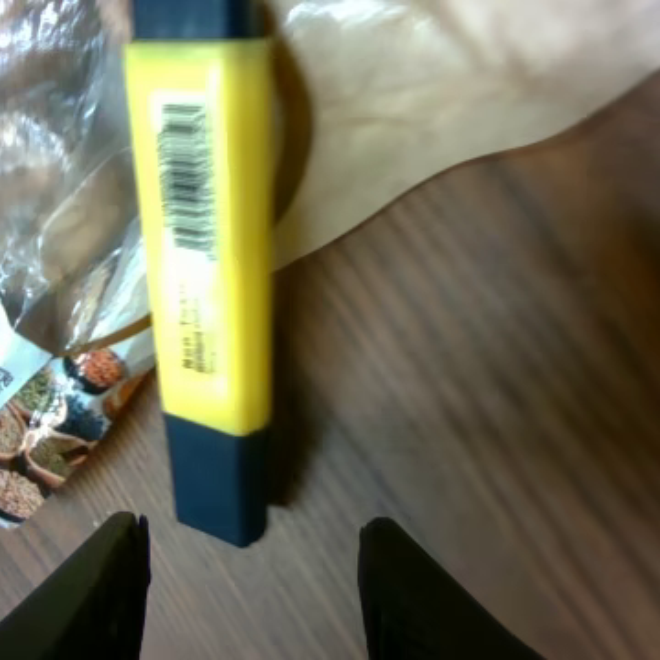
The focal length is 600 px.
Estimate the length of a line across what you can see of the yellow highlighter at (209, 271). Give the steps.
Actual size ≈ 2.5 cm
Edge pixels: (148, 274), (269, 270)
Apparent size = √((269 − 148)² + (274 − 270)²) = 121 px
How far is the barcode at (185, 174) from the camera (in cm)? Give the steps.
Actual size ≈ 2.6 cm
Edge pixels: (181, 104), (191, 248)
Apparent size = √((191 − 181)² + (248 − 104)²) = 144 px
Depth = focal length × actual size ÷ apparent size = 600 × 2.6 ÷ 144 = 10.8 cm
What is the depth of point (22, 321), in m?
0.15
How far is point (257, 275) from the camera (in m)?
0.12
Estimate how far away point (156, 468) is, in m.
0.17
